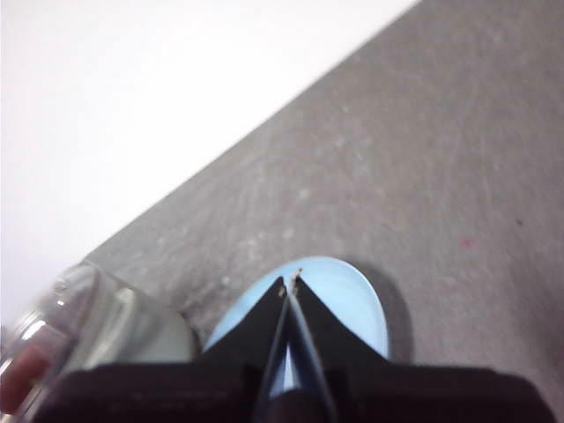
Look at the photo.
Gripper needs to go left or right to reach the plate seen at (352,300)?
right
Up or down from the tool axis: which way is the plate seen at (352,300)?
down
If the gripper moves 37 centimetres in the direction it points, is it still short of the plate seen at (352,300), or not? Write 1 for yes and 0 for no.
0
